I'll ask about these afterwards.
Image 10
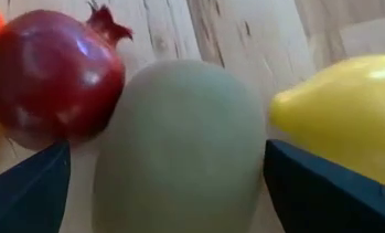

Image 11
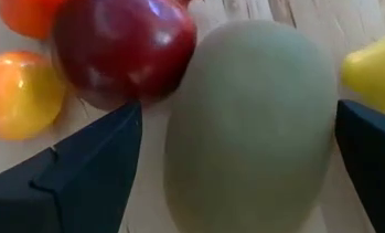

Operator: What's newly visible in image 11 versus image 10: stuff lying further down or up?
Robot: down
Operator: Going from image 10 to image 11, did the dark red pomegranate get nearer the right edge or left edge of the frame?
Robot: right edge
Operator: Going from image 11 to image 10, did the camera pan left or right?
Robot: right
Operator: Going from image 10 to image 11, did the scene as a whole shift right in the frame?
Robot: yes
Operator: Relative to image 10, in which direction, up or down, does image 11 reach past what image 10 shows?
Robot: down
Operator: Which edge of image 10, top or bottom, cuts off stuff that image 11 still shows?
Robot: bottom
